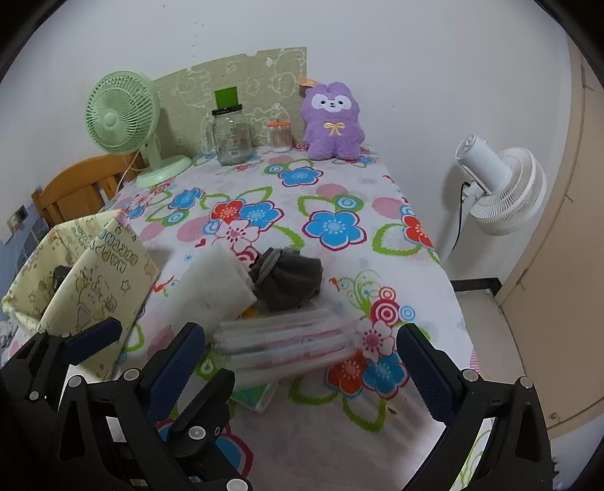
**Question:** What's the camera's distance to the spot at pixel (273, 384)? A rough figure will do.
**Answer:** 15 centimetres

**Question:** Find the depth of the spot at pixel (336, 350). A rough figure will do.
**Answer:** 15 centimetres

**Question:** how far away is the spot at pixel (238, 74) from the camera in this shot
A rough figure will do.
**Answer:** 45 centimetres

**Question:** Tell me if the spot at pixel (447, 288) is nearer to the camera than 9.3 centimetres.
**Answer:** Nope

**Question:** What's the additional depth of the spot at pixel (473, 228) compared with the spot at pixel (280, 446)? A rough figure will do.
**Answer:** 64 centimetres

**Question:** Depth of the spot at pixel (409, 110) from the viewer? A rough figure will do.
**Answer:** 49 centimetres

